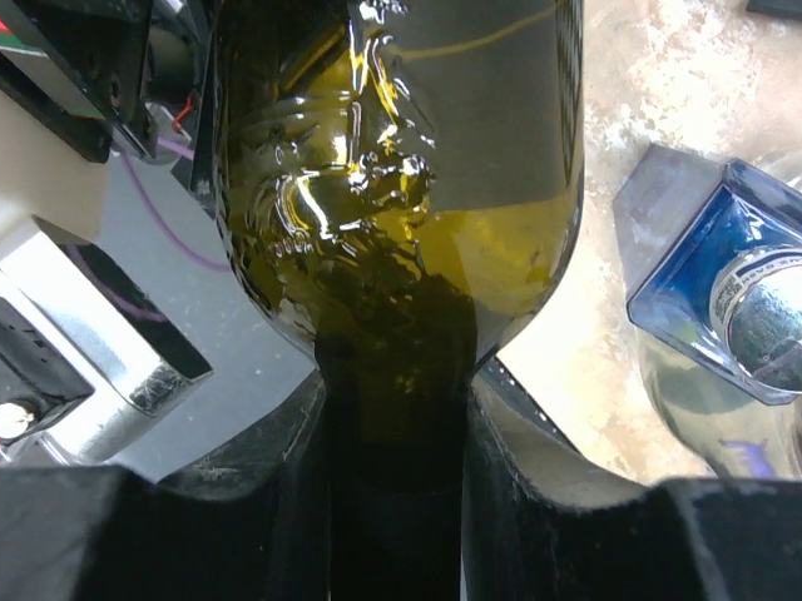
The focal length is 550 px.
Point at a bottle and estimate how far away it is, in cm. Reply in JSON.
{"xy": [401, 132], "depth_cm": 9.1}
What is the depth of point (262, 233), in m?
0.100
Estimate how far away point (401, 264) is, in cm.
9.5
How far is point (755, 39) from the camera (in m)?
0.364
